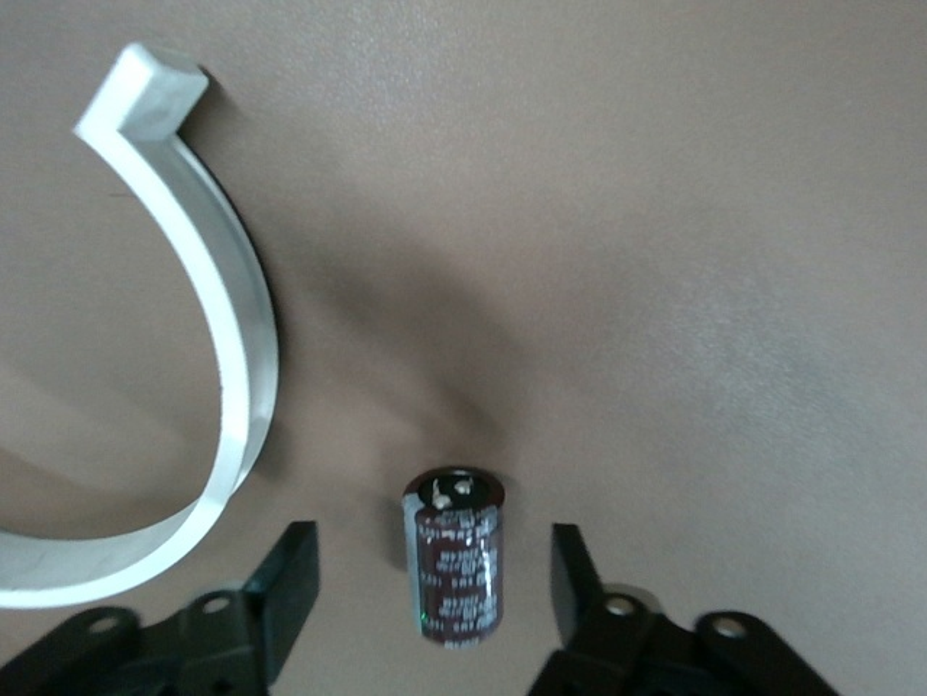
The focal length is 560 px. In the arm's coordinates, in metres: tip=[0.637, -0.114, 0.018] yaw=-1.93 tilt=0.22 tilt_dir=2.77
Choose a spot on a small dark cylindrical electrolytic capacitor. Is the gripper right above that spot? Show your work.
Small dark cylindrical electrolytic capacitor: at (454, 554)
Going straight down, the gripper lands at: (432, 566)
Error right in the image ≈ 0.006 m
Error up in the image ≈ 0.007 m
Image right, in the arm's axes = (cos(yaw), sin(yaw)) = (cos(-1.93), sin(-1.93)) = (-0.352, -0.936)
Image up, in the arm's axes = (-sin(yaw), cos(yaw)) = (0.936, -0.352)
Move = error right · image right + error up · image up = 0.006 · (-0.352, -0.936) + 0.007 · (0.936, -0.352) = (0.004, -0.008) m
New position = tip + move = (0.637, -0.114) + (0.004, -0.008) = (0.641, -0.122) m
Length of the move = √(0.004² + (-0.008)²) = 0.009 m
Lined up (within 0.02 m)? 0.009 < 0.02, so yes
